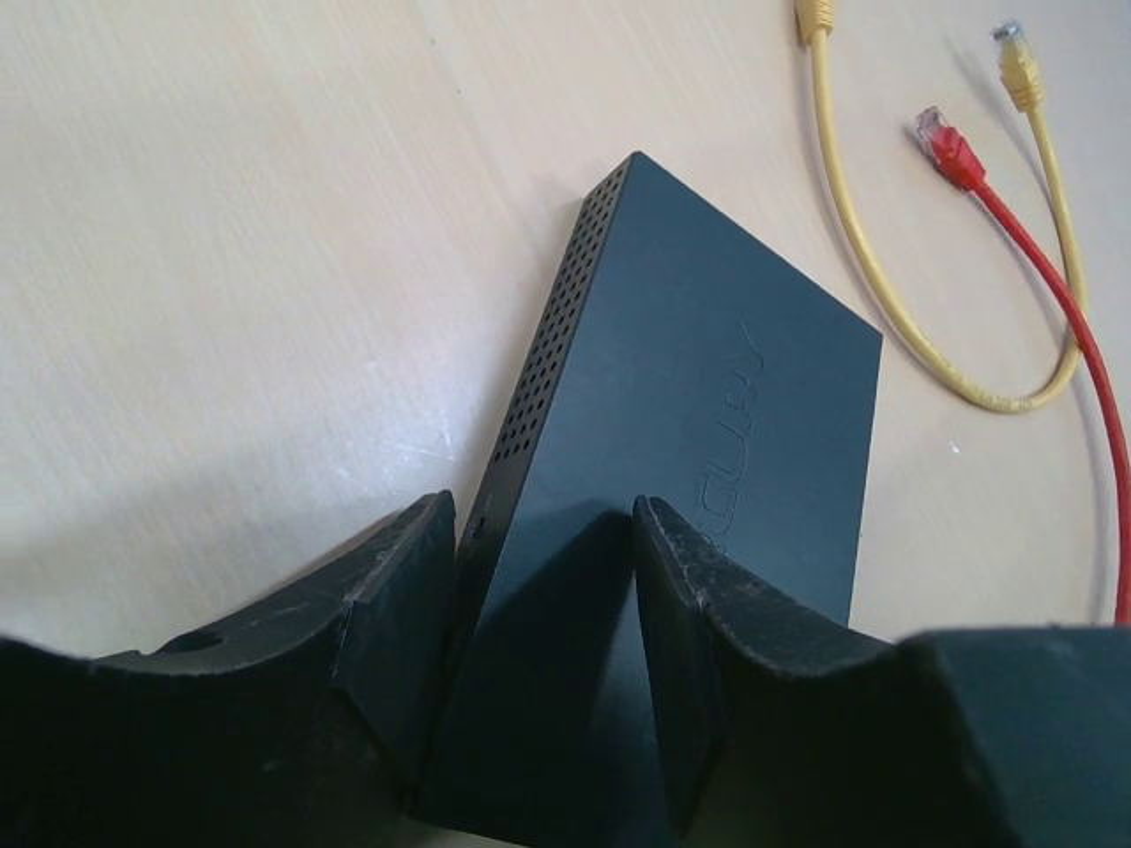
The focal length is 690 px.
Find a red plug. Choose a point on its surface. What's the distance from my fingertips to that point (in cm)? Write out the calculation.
Where the fingertips would meet: at (543, 509), depth ~ 14.9 cm
Red plug: at (944, 145), depth ~ 29.1 cm
Ahead = object depth - fingertip depth = 29.1 - 14.9 = 14.2 cm
Right of the fingertips ~ 16.5 cm
Down from the fingertips ~ -13.9 cm
Total distance = sqrt(ahead**2 + right**2 + down**2) = sqrt(14.2**2 + 16.5**2 + (-13.9)**2) = 25.8 cm
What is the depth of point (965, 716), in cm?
3.2
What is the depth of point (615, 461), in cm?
14.8
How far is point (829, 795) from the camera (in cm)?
4.9
